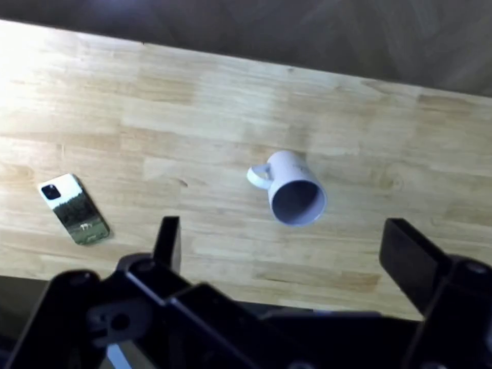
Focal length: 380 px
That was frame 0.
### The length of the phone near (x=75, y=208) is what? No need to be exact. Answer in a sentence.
The estimated length of the phone near (x=75, y=208) is 6 inches.

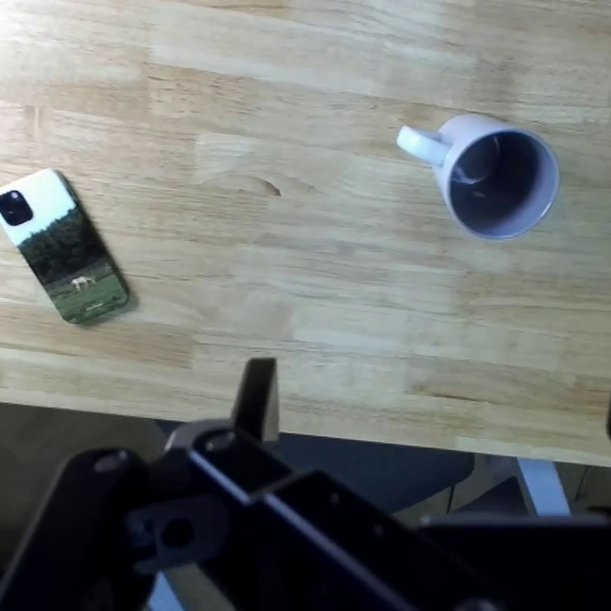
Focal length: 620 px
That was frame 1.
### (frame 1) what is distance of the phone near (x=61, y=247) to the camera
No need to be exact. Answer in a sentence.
Measured from the camera, the phone near (x=61, y=247) is 24 inches away.

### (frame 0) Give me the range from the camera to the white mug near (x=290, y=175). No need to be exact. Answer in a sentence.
The depth of the white mug near (x=290, y=175) is 22 inches.

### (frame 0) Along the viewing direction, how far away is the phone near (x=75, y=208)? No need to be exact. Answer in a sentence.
The phone near (x=75, y=208) lies at roughly 28 inches from the camera.

